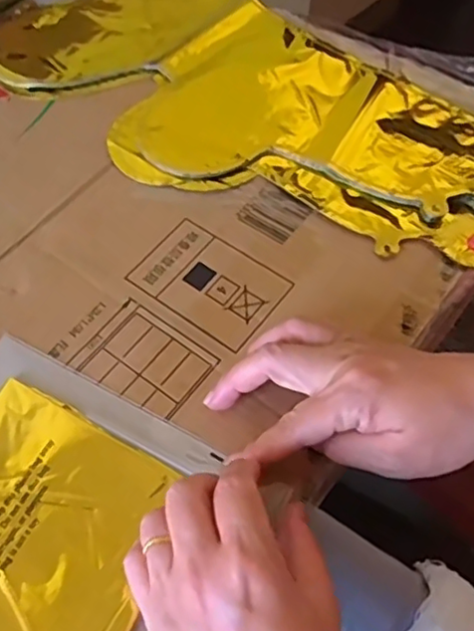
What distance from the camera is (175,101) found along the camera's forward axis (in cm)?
51.0

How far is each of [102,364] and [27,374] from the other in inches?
1.77

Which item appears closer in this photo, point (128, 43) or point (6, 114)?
point (6, 114)

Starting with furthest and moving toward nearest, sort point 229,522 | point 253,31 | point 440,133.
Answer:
point 253,31
point 440,133
point 229,522

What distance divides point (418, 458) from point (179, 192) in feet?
0.810

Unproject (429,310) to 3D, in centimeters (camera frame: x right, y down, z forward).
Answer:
(12.1, -0.3, 42.3)

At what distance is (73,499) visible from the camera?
33.4 centimetres

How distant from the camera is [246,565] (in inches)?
10.26

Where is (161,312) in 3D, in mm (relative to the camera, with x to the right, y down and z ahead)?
(-48, -2, 407)

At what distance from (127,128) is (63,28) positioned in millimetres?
164

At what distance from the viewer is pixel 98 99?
1.696 feet

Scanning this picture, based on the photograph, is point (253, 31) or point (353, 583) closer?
point (353, 583)

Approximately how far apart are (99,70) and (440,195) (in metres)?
0.297

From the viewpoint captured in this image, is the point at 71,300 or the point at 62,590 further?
the point at 71,300

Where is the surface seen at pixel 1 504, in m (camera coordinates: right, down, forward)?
(-0.124, 0.100, 0.326)

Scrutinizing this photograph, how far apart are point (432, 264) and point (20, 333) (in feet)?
0.889

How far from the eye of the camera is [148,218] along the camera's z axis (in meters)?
0.445

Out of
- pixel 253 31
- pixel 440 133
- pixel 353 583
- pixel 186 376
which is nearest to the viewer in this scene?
pixel 186 376

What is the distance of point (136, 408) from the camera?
1.209 ft

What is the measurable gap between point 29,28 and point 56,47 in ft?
0.163

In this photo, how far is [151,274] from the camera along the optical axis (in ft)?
1.385

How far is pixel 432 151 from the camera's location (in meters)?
0.490

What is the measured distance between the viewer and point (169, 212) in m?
0.449
